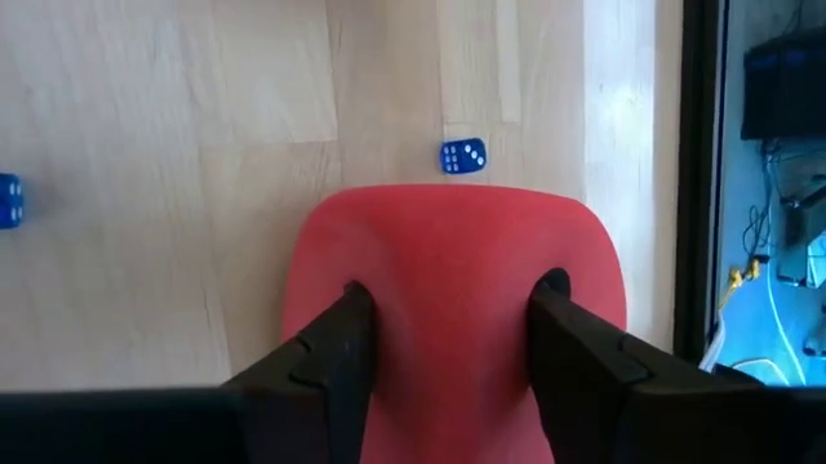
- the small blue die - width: 1.3 centimetres
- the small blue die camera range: 16.3 centimetres
